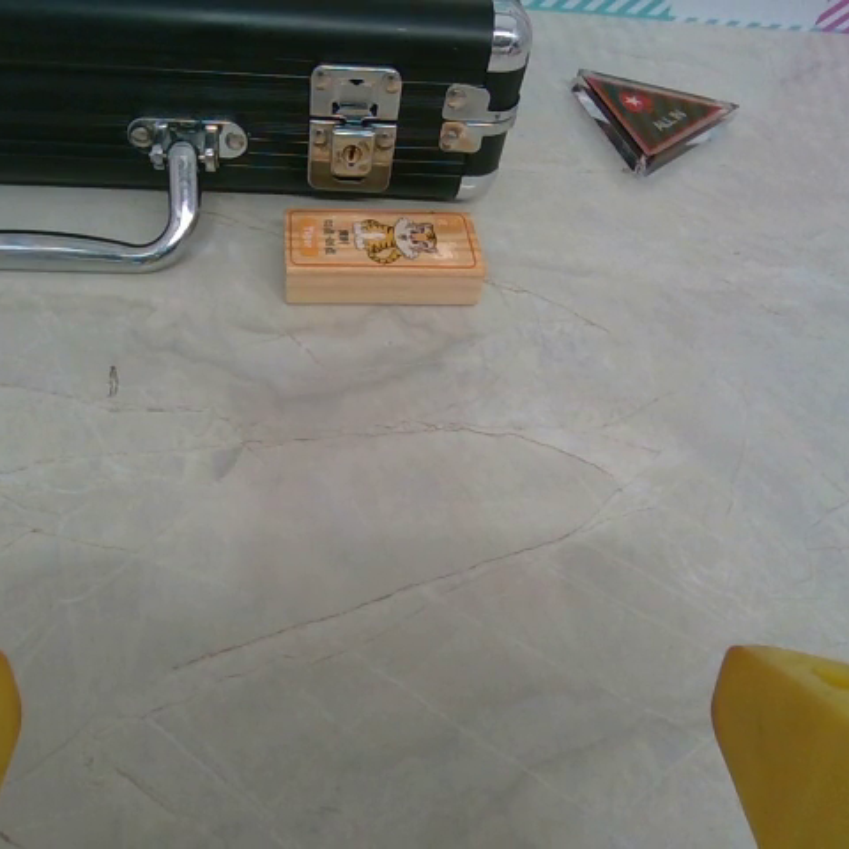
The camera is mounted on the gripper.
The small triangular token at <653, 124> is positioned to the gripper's right.
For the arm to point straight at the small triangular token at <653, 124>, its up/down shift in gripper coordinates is 60 millimeters up.
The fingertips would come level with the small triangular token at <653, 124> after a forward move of 237 millimeters.
